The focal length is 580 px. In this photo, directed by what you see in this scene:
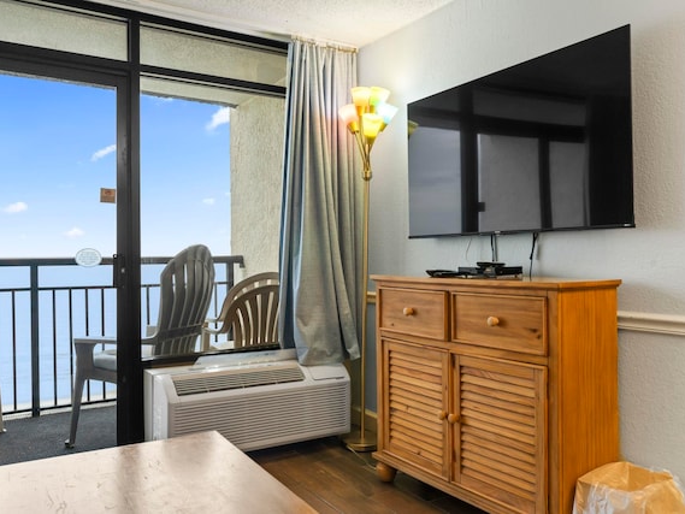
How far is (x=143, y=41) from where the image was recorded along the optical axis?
10.1ft

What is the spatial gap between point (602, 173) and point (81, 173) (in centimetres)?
239

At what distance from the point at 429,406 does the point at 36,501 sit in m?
1.50

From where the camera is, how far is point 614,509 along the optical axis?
1835mm

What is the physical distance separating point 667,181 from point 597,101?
0.37m

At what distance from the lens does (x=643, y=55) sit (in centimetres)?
208

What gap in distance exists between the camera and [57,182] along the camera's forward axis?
284 centimetres

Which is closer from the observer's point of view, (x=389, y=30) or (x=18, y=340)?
(x=18, y=340)

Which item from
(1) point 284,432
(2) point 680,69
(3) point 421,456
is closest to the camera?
(2) point 680,69

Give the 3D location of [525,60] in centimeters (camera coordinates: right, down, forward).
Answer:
(79, -85, 250)

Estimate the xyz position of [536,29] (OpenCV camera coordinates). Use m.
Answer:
(0.83, -0.97, 2.48)

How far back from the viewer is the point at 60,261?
2847mm

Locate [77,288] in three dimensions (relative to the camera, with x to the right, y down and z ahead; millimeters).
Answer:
(-1330, 157, 2917)

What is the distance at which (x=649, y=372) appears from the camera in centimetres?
206

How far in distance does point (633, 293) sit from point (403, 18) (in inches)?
75.1

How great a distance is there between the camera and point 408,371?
256 cm

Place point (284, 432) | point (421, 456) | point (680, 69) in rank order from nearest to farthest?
point (680, 69) < point (421, 456) < point (284, 432)

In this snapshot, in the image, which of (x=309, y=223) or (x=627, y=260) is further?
(x=309, y=223)

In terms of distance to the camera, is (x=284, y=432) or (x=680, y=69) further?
(x=284, y=432)

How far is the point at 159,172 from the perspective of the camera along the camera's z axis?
10.2 ft

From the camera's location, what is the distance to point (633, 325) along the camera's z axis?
2.10m

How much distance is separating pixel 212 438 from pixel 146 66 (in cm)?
205

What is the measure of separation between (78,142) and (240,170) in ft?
2.80
